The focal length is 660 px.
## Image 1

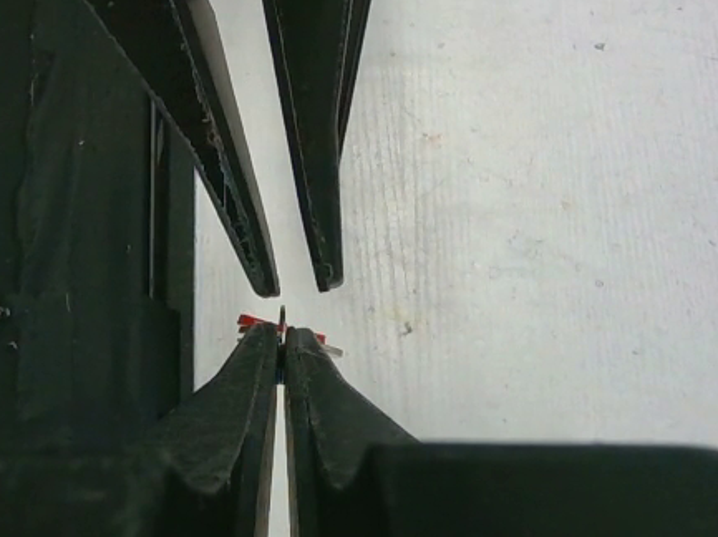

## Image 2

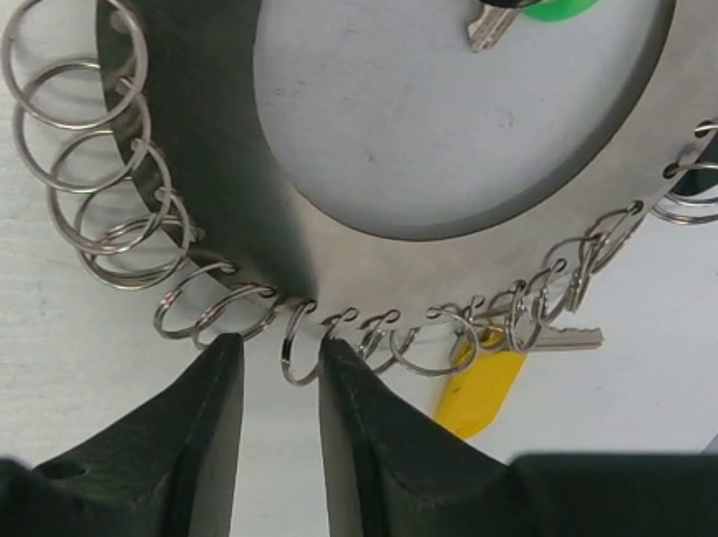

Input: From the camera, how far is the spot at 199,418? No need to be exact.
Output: Roughly 4 inches.
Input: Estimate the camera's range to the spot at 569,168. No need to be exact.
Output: Roughly 6 inches.
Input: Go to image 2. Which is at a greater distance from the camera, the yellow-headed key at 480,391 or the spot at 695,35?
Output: The yellow-headed key at 480,391.
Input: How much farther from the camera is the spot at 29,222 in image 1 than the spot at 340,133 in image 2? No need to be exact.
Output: 7 inches.
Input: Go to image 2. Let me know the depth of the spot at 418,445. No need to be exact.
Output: Roughly 3 inches.
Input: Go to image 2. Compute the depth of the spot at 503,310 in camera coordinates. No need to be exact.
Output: Roughly 7 inches.
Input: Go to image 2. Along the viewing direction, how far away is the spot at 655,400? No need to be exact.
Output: Roughly 10 inches.
